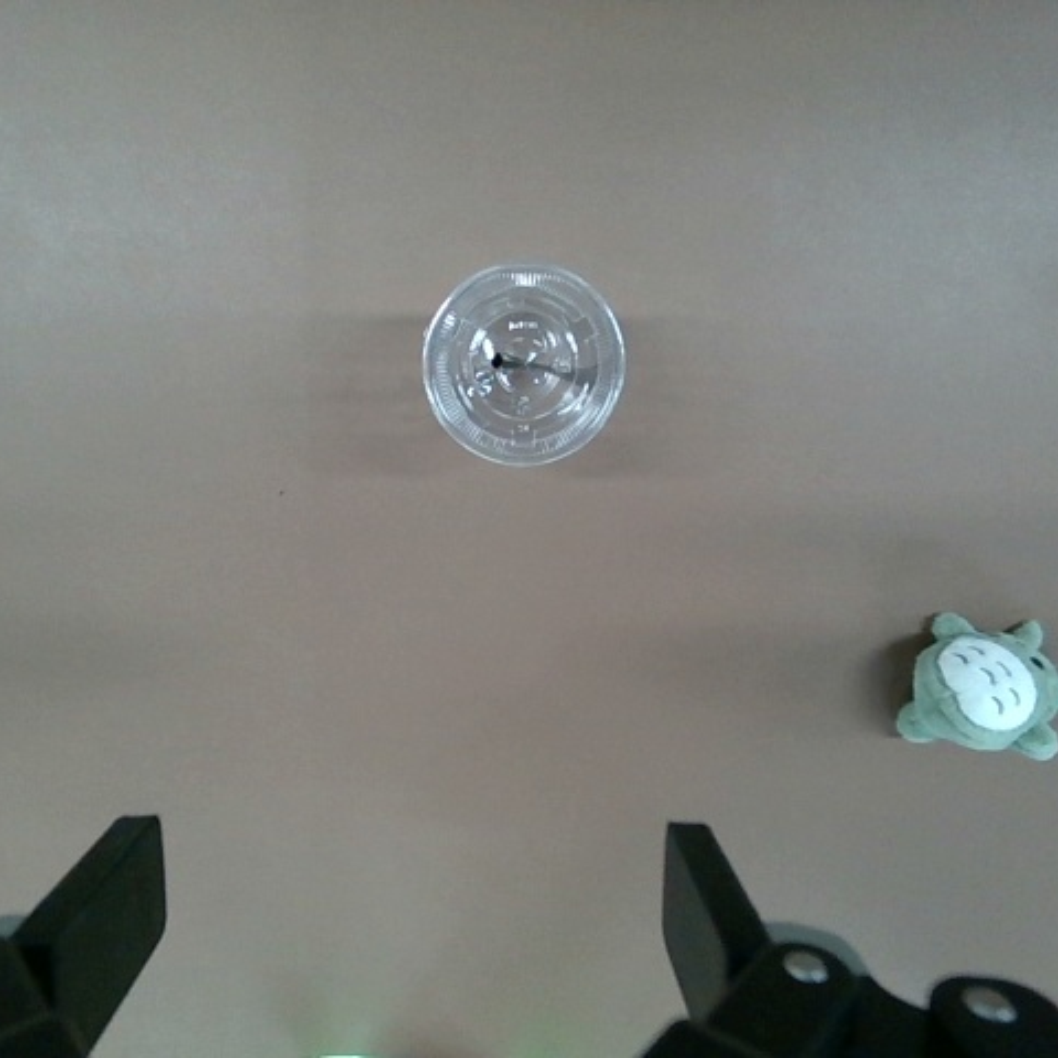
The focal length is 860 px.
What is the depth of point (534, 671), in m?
0.61
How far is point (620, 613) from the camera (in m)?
0.59
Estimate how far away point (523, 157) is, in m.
0.53
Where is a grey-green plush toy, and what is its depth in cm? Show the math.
Pixel: (990, 693)
Endpoints: (980, 749), (997, 633)
Size in the image = sqrt((997 - 980)^2 + (749 - 633)^2) = 117 px
True size: about 7.7 cm
Depth = focal length * true size / size in the image = 860 * 7.7 / 117 = 56.6 cm
